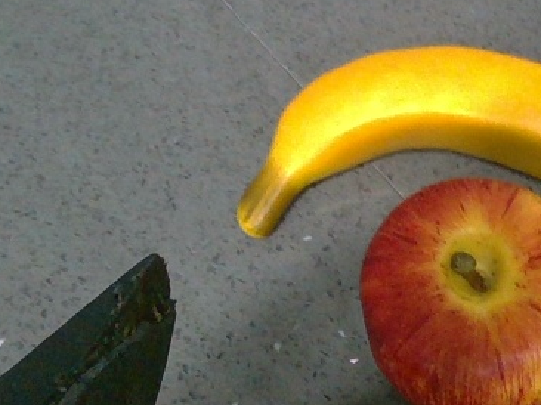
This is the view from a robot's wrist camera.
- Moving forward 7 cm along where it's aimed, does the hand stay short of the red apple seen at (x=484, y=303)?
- No.
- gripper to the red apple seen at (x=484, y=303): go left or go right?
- Right.
